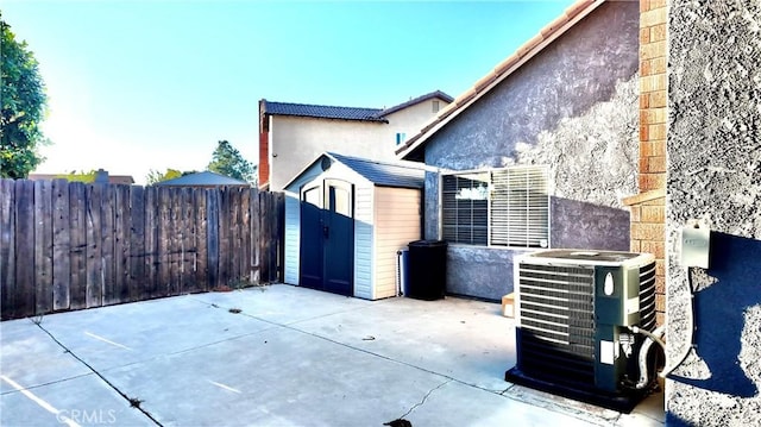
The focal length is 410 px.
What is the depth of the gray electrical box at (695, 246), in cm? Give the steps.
Edges: (697, 222), (695, 268)
Physical size ~ 22.3 cm
Size in pixels = sqrt((697 - 695)**2 + (268 - 222)**2) = 46 px
Depth = focal length * physical size / size in pixels = 410 * 22.3 / 46 = 198.8 cm
